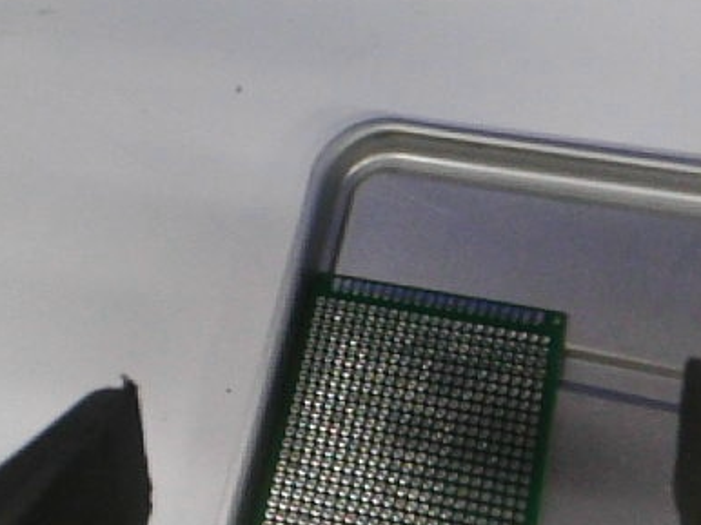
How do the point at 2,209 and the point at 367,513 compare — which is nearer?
the point at 367,513

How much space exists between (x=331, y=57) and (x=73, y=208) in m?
0.080

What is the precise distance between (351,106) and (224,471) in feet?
0.319

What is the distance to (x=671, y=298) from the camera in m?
0.203

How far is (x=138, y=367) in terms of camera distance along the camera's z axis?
227mm

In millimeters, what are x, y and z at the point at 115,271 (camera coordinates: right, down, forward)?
(-61, 2, 236)

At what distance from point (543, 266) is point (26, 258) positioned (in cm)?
13.5

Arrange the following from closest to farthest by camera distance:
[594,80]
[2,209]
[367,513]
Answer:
[367,513], [594,80], [2,209]

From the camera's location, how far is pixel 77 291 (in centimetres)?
23.6

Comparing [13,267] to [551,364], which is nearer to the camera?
[551,364]

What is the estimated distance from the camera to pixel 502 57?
23.2cm

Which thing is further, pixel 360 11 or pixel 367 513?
pixel 360 11

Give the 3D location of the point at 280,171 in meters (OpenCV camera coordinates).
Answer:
(-0.018, -0.024, 0.235)

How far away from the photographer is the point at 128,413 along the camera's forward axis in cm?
11.1

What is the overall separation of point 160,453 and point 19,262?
6.6 centimetres

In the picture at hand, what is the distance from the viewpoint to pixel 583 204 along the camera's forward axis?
0.700 ft

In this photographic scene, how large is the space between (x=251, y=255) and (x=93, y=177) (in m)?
0.052

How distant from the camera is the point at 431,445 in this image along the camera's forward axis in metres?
0.204

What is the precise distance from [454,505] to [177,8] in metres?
0.157

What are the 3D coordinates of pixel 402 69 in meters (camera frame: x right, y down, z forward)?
(0.014, -0.052, 0.237)

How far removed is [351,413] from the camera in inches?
8.27

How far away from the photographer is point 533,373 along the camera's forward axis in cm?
20.4

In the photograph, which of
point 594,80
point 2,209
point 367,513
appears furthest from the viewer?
point 2,209
